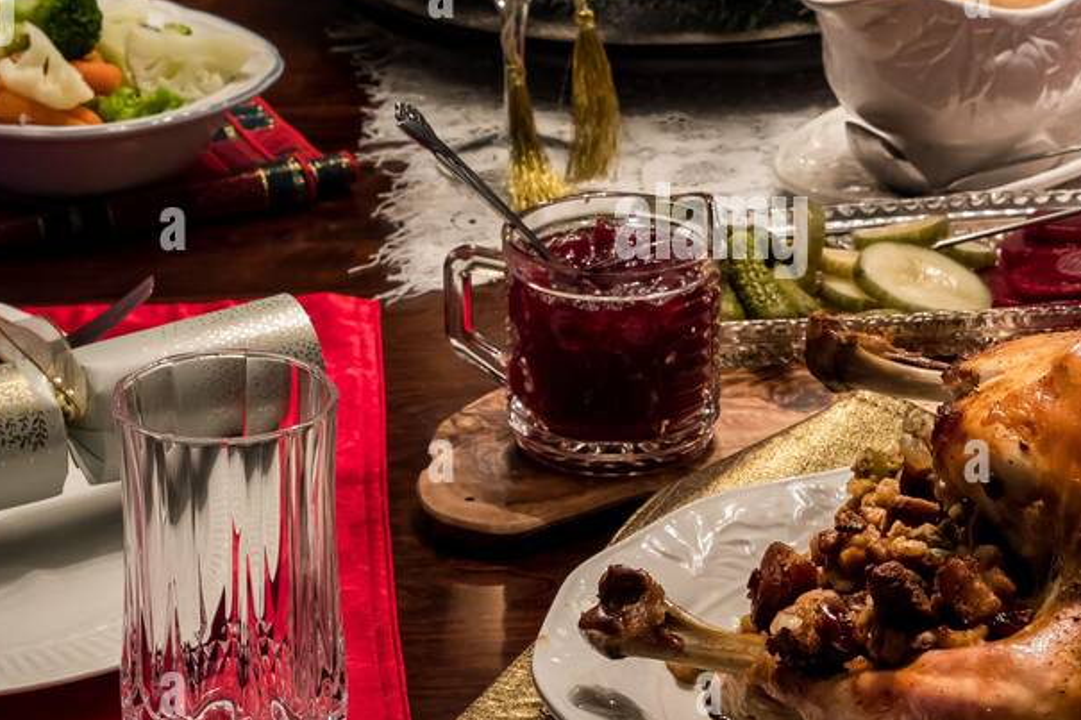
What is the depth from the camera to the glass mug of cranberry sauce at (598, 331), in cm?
120.9
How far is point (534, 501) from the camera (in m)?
1.208
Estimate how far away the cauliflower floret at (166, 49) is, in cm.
157.4
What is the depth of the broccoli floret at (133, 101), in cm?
151.5
